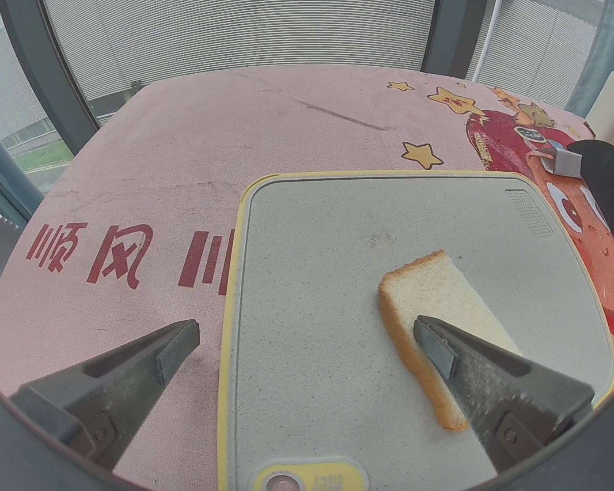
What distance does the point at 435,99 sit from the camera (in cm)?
24.6

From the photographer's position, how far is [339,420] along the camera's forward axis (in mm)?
86

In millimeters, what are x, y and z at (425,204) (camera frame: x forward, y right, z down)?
(147, 81, -26)

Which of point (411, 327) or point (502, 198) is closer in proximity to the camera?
point (411, 327)

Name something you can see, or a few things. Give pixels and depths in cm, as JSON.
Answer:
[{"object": "bread", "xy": [425, 297], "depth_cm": 10.2}]

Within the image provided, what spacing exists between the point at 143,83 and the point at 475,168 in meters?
1.016

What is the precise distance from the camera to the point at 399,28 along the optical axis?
48.2 cm

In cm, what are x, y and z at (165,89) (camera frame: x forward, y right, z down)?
(27.5, -22.4, -24.0)

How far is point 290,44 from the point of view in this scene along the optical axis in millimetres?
544

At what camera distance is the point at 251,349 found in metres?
0.102

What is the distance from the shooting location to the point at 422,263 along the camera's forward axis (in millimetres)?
115

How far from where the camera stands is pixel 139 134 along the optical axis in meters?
0.206

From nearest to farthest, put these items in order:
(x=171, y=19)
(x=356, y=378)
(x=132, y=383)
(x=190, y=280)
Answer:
(x=132, y=383), (x=356, y=378), (x=190, y=280), (x=171, y=19)

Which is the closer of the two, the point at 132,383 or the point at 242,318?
the point at 132,383

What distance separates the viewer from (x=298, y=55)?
1.879 ft

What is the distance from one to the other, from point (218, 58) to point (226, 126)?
62.9 centimetres

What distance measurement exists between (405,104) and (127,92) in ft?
3.251

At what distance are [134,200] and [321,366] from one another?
0.175 m
